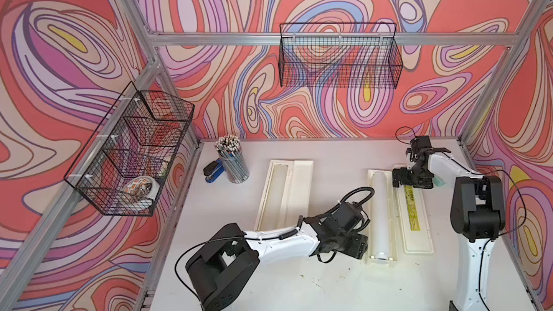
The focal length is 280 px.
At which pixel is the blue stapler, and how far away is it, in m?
(212, 171), 1.071 m
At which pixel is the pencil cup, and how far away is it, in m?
(228, 147), 0.950 m
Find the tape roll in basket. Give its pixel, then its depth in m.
(146, 185), 0.744 m
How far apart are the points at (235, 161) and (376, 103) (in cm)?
59.9
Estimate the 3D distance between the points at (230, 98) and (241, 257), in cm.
77.7
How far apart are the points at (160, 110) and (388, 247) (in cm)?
90.2
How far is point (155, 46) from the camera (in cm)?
90.7
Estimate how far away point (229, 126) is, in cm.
121.2
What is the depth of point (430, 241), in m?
0.897
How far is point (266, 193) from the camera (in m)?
0.962
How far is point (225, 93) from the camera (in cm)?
109.1
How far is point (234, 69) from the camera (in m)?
1.015
